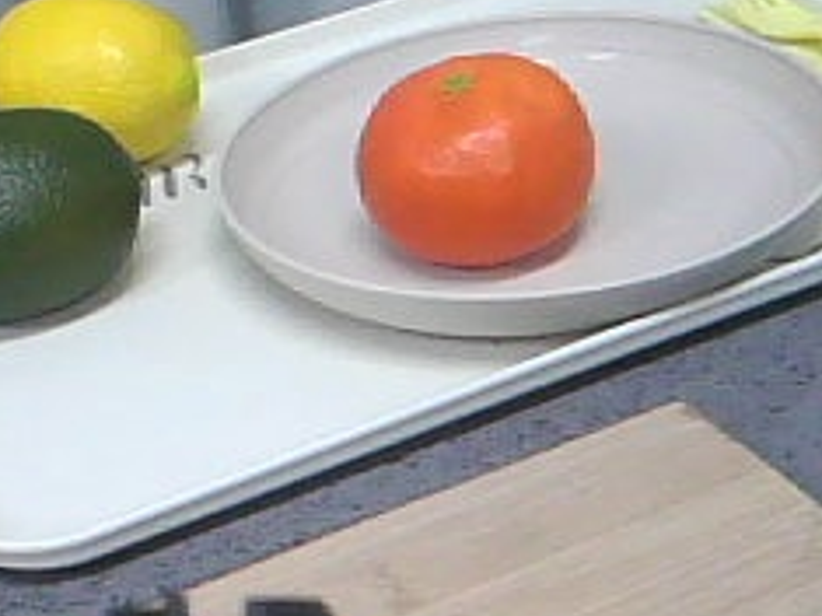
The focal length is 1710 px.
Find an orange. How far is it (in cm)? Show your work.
Location: (477, 148)
Edge pixels: (358, 161), (592, 161)
Span in pixels = 592 - 358 = 234 px
Actual span: about 6.9 cm
Distance from the camera = focal length * actual span / span in pixels = 1710 * 6.9 / 234 = 50.4 cm
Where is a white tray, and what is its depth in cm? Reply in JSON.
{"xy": [190, 393], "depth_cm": 49.7}
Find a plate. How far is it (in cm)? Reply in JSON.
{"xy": [718, 131], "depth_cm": 58.5}
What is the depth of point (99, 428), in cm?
49.0
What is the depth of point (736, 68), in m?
0.595
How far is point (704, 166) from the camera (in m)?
0.568
